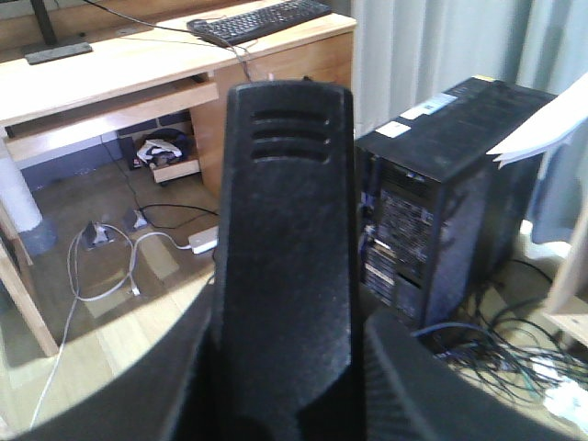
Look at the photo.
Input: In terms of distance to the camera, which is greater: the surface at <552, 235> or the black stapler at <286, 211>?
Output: surface at <552, 235>
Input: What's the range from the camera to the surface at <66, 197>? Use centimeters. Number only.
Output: 201.7
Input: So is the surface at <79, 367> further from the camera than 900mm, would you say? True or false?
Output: true
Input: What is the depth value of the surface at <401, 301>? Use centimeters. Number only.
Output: 115.3
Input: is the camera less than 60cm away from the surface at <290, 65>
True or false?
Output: false
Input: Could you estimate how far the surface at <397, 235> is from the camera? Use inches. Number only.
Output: 42.1
